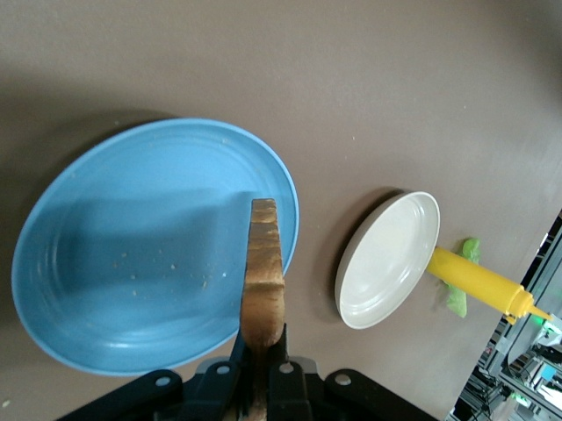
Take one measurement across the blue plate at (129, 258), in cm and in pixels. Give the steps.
Actual size ≈ 19.4 cm
Edge pixels: (62, 361), (244, 130)
Size in the image = √((244 - 62)² + (361 - 130)²) = 294 px
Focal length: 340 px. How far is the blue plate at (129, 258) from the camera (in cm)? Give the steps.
Distance = focal length × actual size / size in the image = 340 × 19.4 / 294 = 22.4 cm
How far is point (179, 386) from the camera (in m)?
0.112
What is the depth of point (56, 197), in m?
0.184
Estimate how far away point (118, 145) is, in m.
0.195
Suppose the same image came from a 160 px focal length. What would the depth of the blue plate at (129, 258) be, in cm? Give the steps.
Distance = focal length × actual size / size in the image = 160 × 19.4 / 294 = 10.6 cm
